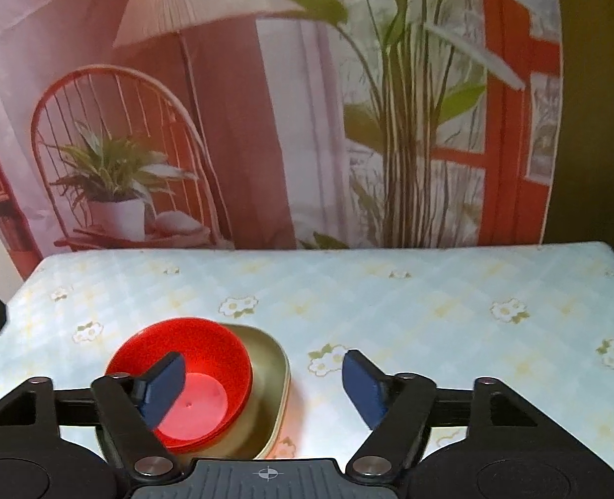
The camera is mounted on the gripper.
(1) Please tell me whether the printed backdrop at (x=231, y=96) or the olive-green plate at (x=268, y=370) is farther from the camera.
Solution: printed backdrop
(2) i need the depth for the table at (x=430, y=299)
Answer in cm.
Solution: 39.4
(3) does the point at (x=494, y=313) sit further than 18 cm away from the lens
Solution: yep
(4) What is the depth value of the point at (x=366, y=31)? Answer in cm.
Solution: 38.7
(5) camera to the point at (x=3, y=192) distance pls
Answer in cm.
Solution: 65.8
